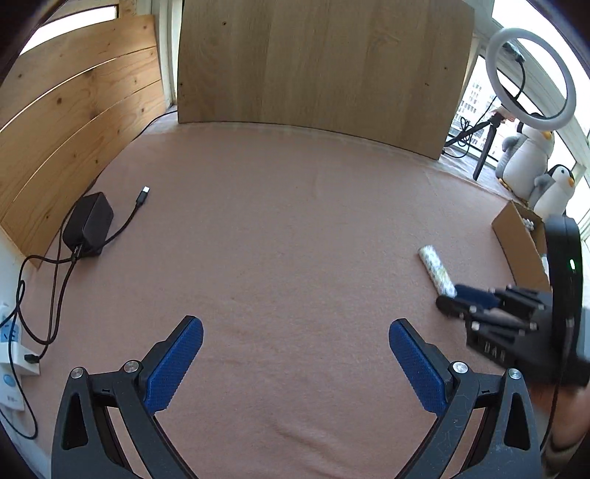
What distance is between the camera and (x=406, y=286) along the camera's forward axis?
8.05 inches

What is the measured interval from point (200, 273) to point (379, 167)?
0.978 ft

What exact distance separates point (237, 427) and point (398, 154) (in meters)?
0.459

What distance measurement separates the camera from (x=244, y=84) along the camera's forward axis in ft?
1.045

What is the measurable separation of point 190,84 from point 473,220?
0.561 metres

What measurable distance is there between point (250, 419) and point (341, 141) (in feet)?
1.333

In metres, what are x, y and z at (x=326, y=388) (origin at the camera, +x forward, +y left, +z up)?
(0.145, -0.022, -0.102)

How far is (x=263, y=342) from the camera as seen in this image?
161mm

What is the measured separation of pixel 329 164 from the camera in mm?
307

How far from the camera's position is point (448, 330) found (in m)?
0.179

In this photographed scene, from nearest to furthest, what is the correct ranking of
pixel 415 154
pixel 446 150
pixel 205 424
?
pixel 205 424
pixel 415 154
pixel 446 150

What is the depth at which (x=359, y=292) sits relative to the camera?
0.640ft

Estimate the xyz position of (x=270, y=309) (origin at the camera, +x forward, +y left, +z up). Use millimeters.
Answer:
(178, 20, -47)

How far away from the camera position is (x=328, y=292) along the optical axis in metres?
0.192

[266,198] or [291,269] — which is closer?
[291,269]

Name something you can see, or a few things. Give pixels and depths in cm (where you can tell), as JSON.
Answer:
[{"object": "ring light", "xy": [531, 77]}, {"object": "lighter", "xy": [437, 271], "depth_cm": 20.6}, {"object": "black power adapter", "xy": [89, 223]}, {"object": "large upright wooden board", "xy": [321, 66], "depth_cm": 29.4}]

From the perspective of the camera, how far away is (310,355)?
0.159 meters

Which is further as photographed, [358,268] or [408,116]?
[408,116]
